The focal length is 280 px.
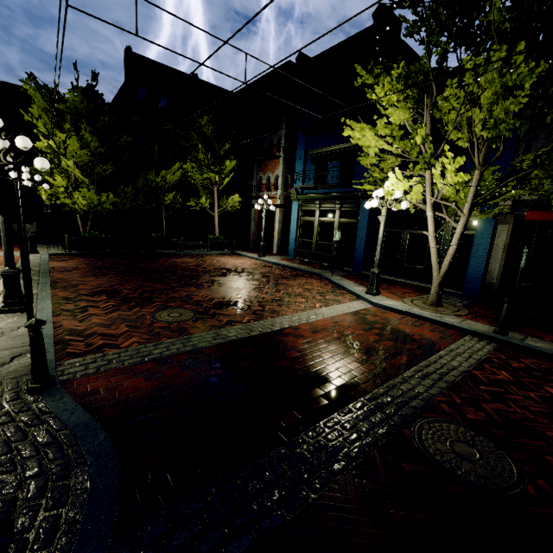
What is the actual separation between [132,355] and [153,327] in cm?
121

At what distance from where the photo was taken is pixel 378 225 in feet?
46.2

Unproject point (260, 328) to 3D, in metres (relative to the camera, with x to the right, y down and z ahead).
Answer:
(-0.35, 1.14, 6.05)

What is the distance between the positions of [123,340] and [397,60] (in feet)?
28.6

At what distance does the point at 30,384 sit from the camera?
3.25 meters

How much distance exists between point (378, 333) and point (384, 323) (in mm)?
842

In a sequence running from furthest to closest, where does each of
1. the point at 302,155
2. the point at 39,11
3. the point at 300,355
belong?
the point at 39,11
the point at 302,155
the point at 300,355

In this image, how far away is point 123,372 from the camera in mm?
4027

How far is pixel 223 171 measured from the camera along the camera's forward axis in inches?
651

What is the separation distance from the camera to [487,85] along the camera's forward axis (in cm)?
623

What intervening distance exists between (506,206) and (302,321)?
833 cm

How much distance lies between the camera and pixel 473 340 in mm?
6273

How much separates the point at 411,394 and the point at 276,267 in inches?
427

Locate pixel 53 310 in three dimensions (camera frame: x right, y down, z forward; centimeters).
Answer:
(-504, 77, 623)

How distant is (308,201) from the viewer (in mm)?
16484

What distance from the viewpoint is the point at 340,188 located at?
14.9 meters

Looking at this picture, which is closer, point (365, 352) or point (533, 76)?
point (365, 352)

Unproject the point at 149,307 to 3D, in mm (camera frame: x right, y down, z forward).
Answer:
(-3174, 769, 6934)

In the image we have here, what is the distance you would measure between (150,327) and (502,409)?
6.07m

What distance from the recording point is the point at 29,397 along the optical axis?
10.5ft

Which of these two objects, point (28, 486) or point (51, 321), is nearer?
point (28, 486)

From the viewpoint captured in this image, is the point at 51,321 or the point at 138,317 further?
the point at 138,317

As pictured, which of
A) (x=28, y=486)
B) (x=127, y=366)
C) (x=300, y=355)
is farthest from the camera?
(x=300, y=355)
